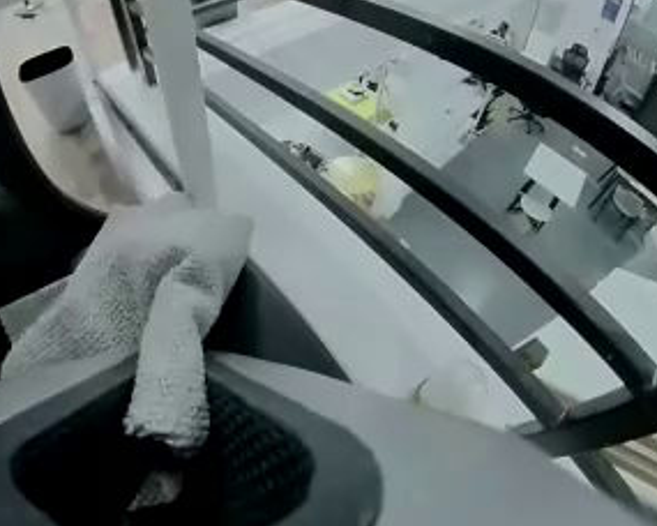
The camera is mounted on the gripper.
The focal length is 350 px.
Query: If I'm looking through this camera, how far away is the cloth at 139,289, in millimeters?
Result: ~112 millimeters
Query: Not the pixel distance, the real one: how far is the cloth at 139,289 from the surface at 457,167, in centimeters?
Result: ~452.3 centimeters
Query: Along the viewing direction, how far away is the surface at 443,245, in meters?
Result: ~3.358 meters
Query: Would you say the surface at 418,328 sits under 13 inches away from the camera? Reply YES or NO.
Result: NO
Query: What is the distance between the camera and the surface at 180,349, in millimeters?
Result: ~91 millimeters
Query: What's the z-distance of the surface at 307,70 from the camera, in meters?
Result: ~1.461 meters
